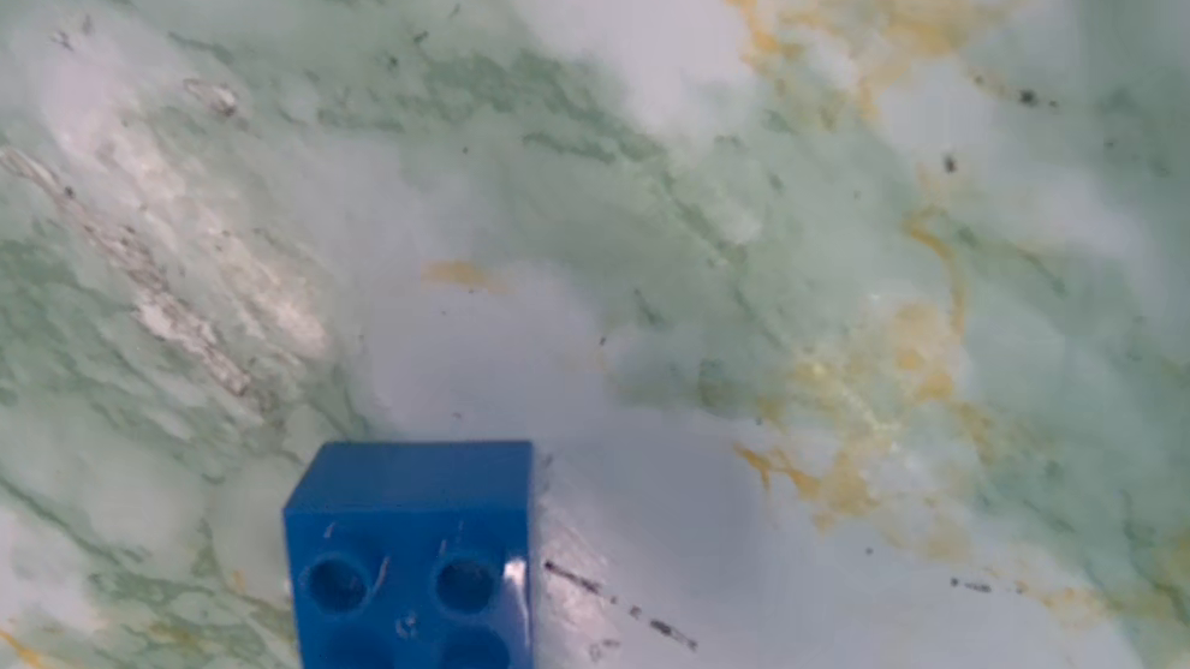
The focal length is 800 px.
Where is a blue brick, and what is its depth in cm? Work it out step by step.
Position in the image: (405, 521)
Edge pixels: (300, 638), (532, 635)
Size in pixels = sqrt((532 - 300)^2 + (638 - 635)^2) = 232 px
Actual size: about 3.1 cm
Distance from the camera = focal length * actual size / size in pixels = 800 * 3.1 / 232 = 10.7 cm
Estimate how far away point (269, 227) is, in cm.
11.3
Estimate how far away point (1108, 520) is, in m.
0.120
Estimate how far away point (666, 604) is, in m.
0.127
